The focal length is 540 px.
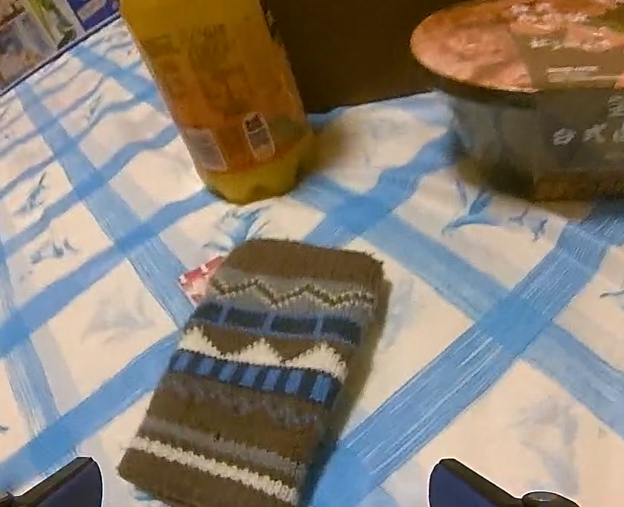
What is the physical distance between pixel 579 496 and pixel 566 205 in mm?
165

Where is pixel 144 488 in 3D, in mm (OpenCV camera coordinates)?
(-77, 107, 228)

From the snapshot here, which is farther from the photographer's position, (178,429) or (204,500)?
(178,429)

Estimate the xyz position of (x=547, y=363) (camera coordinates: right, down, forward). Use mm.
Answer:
(107, 46, 230)

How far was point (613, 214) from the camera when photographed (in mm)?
277

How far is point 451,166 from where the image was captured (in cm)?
33.8

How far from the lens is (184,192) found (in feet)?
1.33

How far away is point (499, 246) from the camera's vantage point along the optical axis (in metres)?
0.28

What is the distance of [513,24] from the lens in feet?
0.91

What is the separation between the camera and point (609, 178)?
0.27 metres

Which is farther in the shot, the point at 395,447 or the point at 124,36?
the point at 124,36

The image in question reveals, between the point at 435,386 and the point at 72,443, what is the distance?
19.4 centimetres

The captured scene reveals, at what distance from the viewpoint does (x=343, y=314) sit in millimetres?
252

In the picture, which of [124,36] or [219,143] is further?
[124,36]

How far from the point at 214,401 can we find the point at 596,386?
0.565ft

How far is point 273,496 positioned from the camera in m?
0.20

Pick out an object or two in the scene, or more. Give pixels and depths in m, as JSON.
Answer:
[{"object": "orange juice bottle", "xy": [209, 44], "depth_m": 0.298}, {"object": "sealed noodle bowl", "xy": [591, 96], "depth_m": 0.227}, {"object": "folded knitted sock", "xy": [268, 368], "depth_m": 0.244}, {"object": "dark open box", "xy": [366, 20], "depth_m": 0.368}]

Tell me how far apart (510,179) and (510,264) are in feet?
0.18
